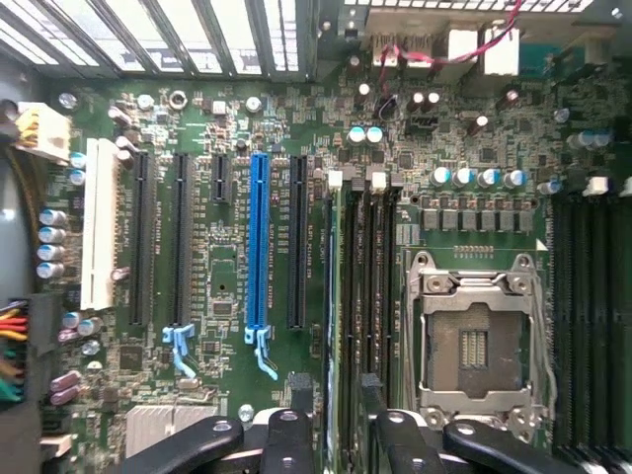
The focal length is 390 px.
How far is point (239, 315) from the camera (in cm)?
20.9
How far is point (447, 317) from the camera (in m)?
0.208
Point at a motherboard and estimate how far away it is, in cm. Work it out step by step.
Location: (271, 241)
Edges: (39, 272), (621, 266)
Span in pixels = √((621 - 39)² + (272 - 266)²) = 582 px
Physical span ≈ 31.2 cm
Distance = focal length × physical span / span in pixels = 390 × 31.2 / 582 = 20.9 cm
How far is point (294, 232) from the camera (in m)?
0.206
